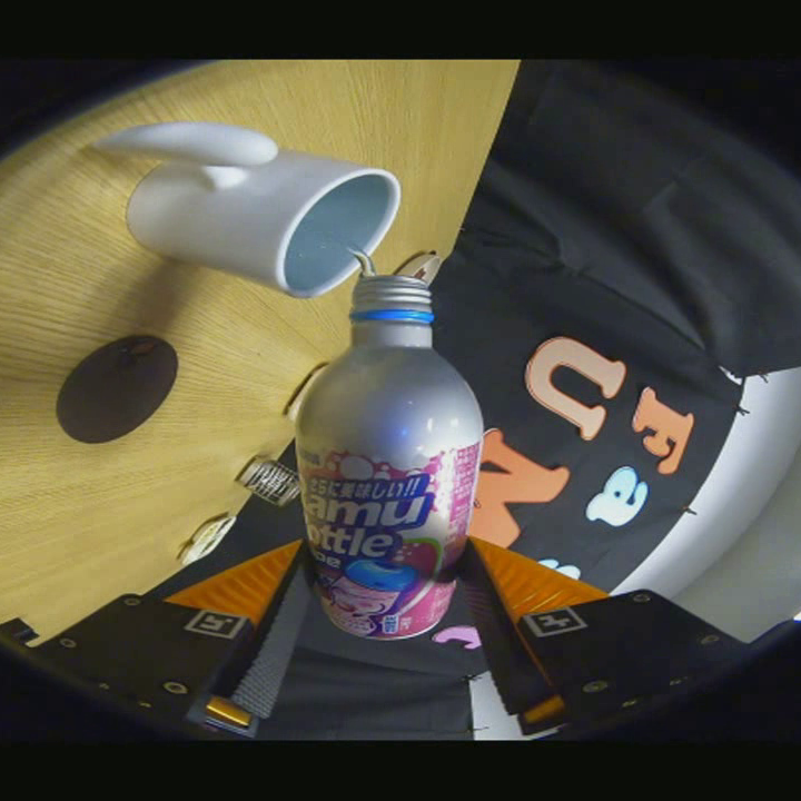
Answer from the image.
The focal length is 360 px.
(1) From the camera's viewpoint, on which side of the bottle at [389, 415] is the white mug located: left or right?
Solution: left
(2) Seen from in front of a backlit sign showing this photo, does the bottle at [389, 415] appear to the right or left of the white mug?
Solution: right
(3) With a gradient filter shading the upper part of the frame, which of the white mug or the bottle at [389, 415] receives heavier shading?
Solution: the white mug
